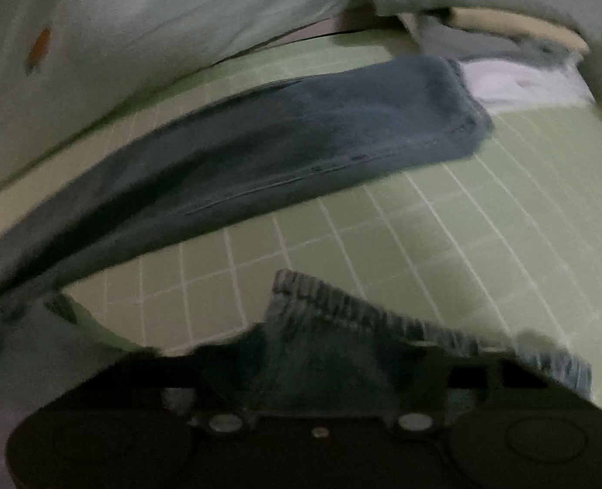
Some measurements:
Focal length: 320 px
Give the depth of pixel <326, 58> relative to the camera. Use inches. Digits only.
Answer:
15.2
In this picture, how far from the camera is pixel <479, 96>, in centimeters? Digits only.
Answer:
27.7
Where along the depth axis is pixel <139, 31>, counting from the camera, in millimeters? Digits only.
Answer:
319
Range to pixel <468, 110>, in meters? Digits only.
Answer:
0.253
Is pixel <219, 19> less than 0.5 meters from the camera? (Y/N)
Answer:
Y.
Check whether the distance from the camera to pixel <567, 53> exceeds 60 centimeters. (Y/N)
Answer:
N.
